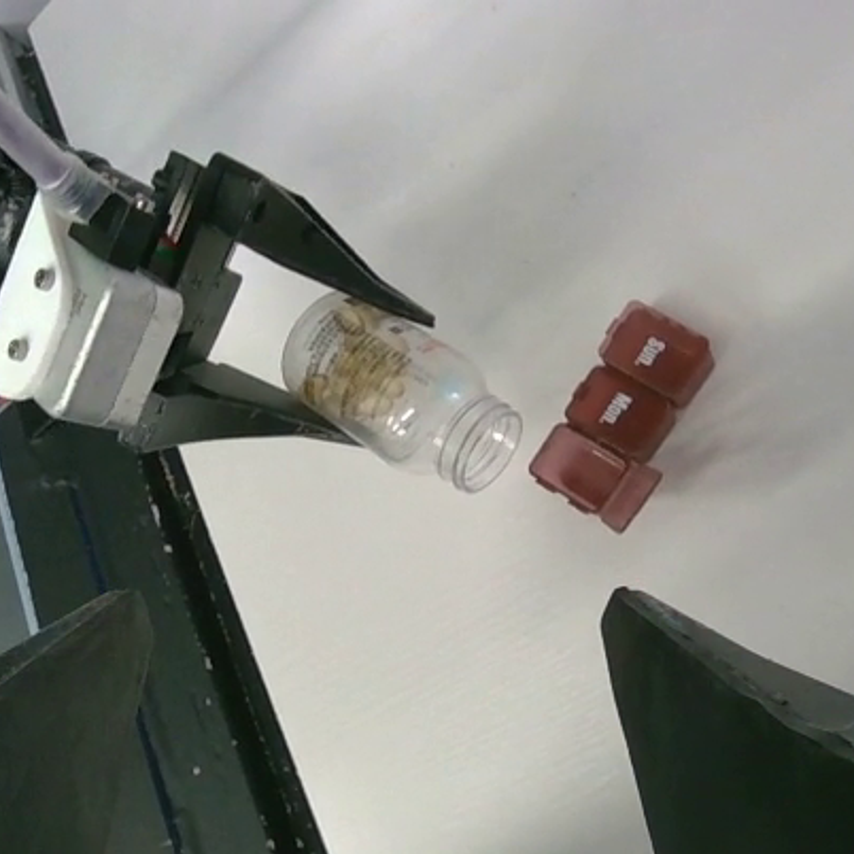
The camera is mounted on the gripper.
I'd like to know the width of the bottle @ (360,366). 4.9 centimetres
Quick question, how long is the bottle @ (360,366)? 10.0 centimetres
